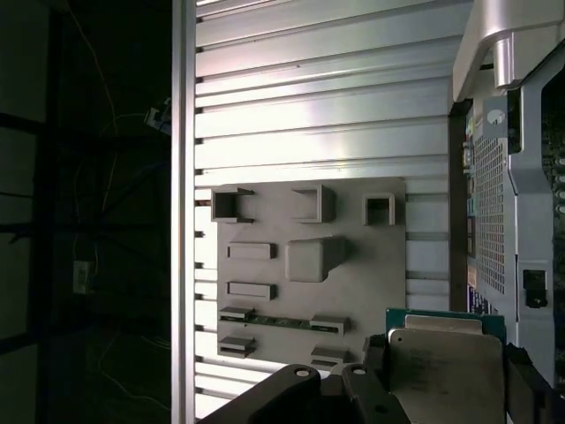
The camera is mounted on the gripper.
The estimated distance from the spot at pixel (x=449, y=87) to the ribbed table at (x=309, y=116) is 5.3 inches.
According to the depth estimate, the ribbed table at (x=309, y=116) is 14.4 inches from the camera.
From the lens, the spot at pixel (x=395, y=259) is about 12.8 inches away.
